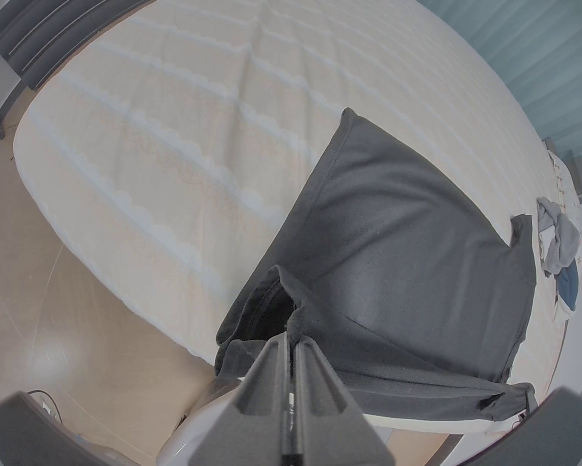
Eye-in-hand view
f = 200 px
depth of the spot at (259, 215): 17 centimeters
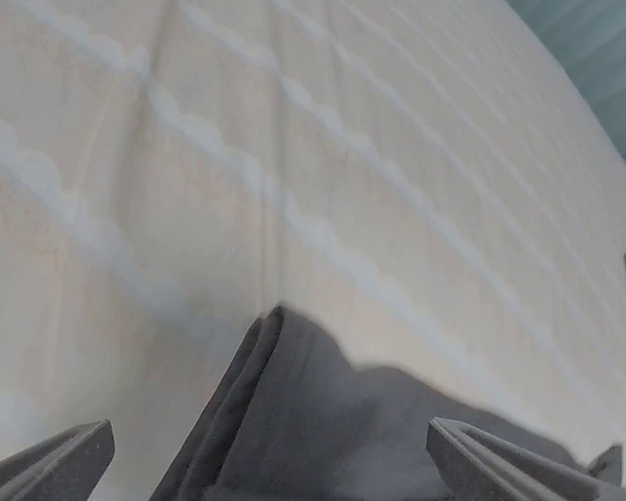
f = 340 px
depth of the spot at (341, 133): 22 centimeters
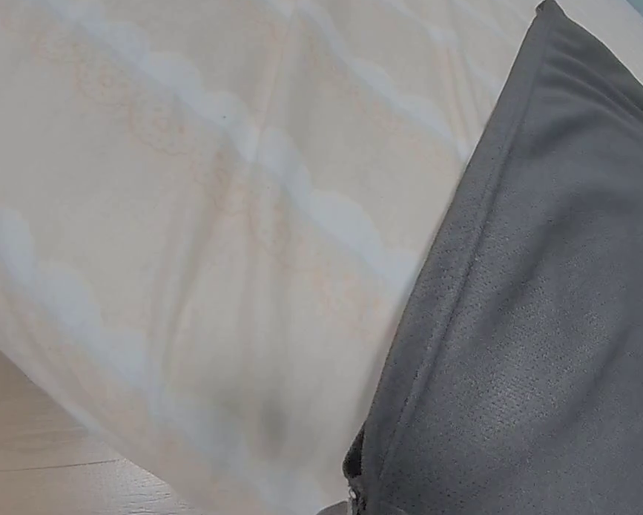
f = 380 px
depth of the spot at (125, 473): 41 centimeters
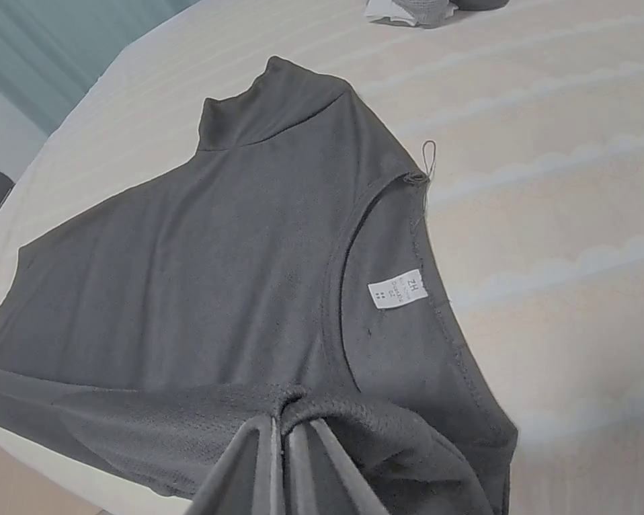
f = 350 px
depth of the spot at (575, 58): 24 centimeters
